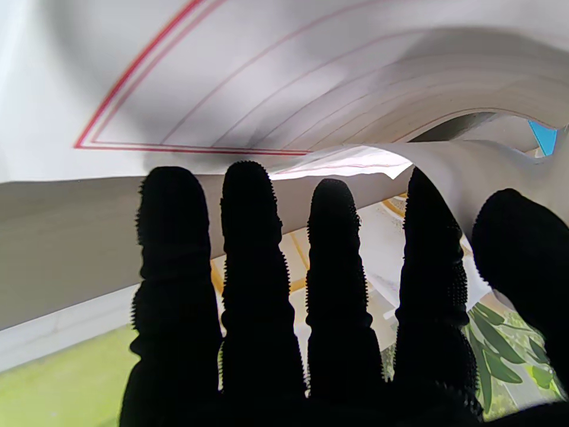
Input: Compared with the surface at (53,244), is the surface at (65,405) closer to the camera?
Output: no
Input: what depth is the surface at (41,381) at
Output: 30.1 cm
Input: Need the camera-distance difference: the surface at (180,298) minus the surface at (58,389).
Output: -21.7 cm
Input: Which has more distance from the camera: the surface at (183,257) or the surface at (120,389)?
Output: the surface at (120,389)
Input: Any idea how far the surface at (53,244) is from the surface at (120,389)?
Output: 19.9 cm
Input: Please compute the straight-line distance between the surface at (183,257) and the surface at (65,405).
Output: 30.8 cm
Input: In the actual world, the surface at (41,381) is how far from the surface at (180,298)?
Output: 30.9 cm
